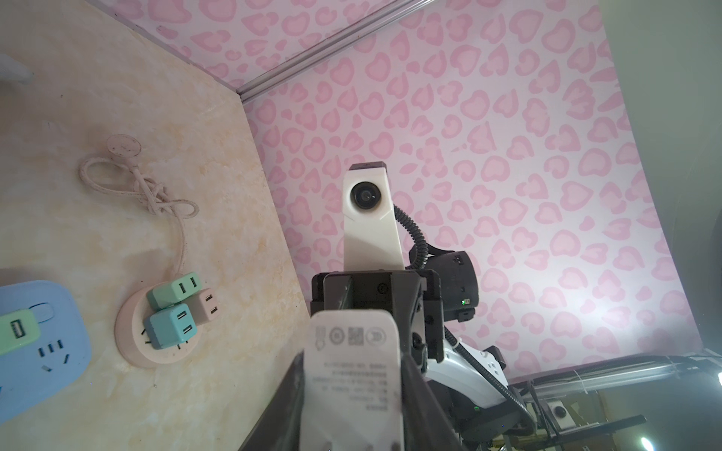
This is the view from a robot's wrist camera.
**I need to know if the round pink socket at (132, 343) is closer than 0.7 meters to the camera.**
Yes.

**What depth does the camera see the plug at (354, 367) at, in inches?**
~3.3 inches.

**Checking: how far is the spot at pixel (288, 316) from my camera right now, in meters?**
~0.650 meters.

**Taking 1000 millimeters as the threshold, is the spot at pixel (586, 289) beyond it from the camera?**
No.

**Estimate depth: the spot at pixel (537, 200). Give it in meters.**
~0.671 meters.

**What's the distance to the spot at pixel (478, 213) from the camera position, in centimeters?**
~70.2 centimeters.

